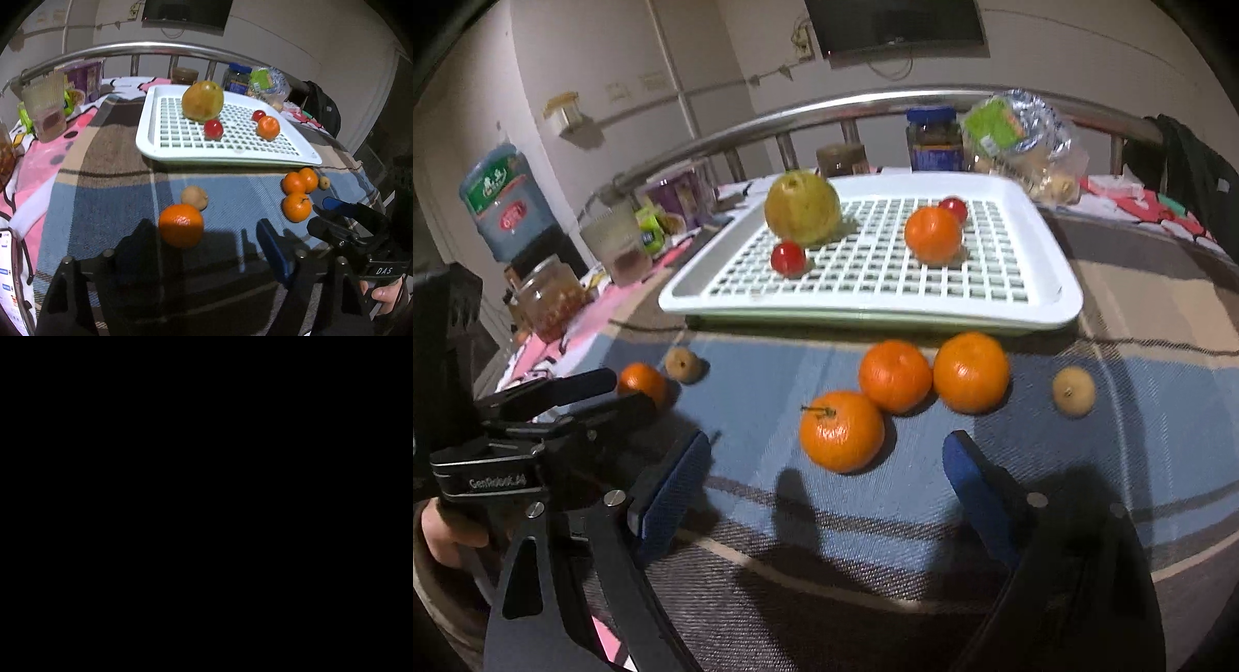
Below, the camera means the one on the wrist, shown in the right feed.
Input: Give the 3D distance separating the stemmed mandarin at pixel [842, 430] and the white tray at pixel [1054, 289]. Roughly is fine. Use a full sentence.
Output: The vector from the stemmed mandarin at pixel [842, 430] to the white tray at pixel [1054, 289] has a length of 0.16 m.
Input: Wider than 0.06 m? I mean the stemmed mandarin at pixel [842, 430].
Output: No.
